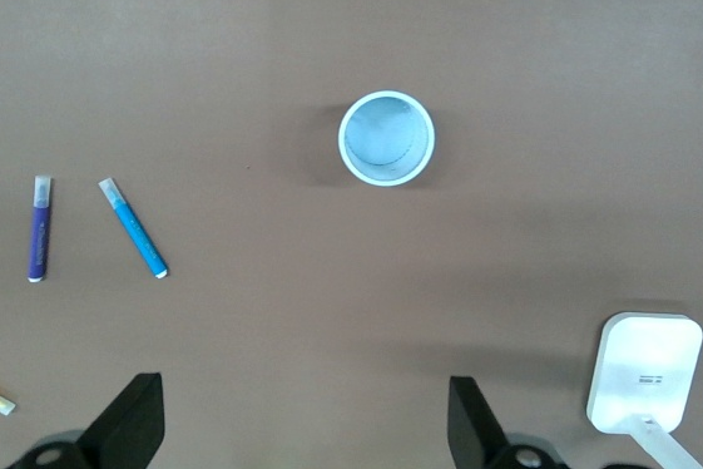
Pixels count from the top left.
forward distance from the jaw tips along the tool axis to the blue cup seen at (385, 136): 39.9cm
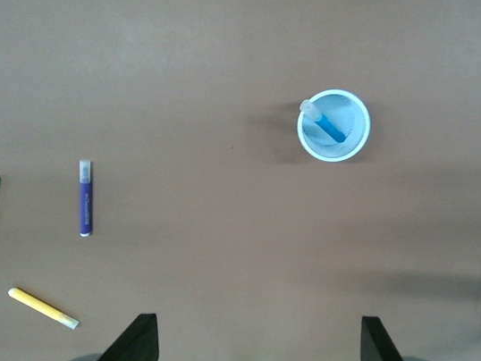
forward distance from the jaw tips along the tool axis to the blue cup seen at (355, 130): 36.2cm
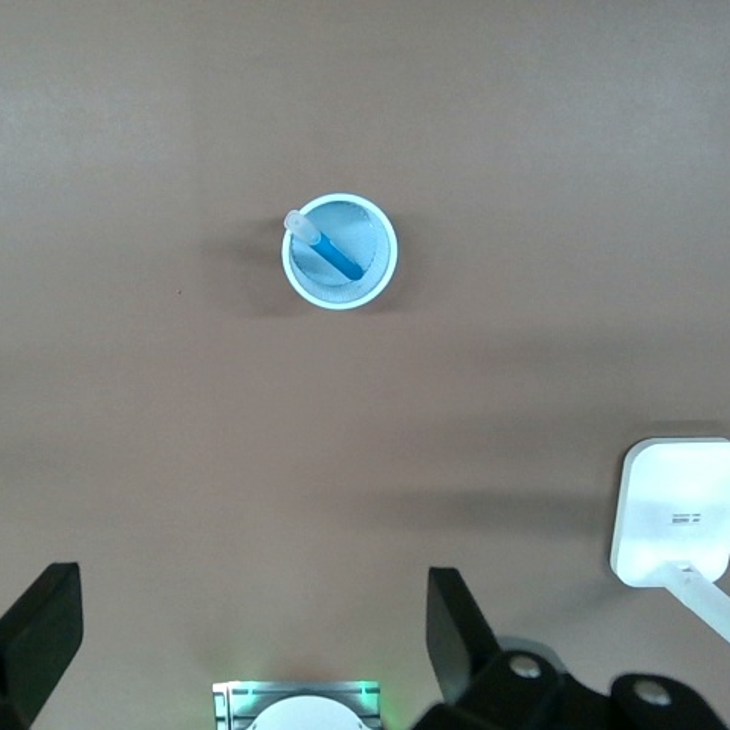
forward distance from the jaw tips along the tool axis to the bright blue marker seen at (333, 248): 36.3cm
